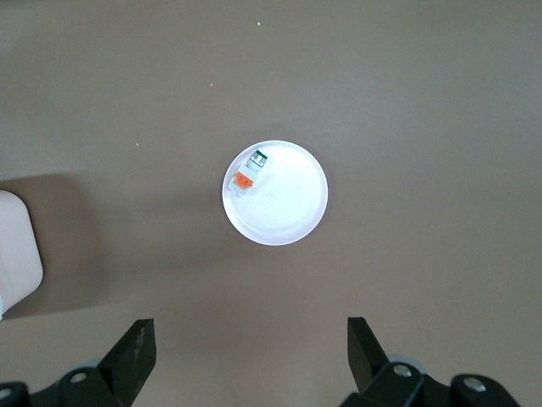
State whether the white plate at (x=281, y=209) appears left or right of the gripper.
=> The white plate? right.
Estimate how much forward motion is left before the fingertips draw even with the white plate.
=> About 43.2 cm along the axis.
